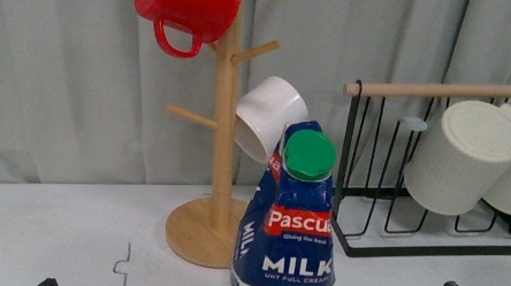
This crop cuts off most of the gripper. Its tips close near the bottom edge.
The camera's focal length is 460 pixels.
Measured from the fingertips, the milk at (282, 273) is twenty centimetres away.
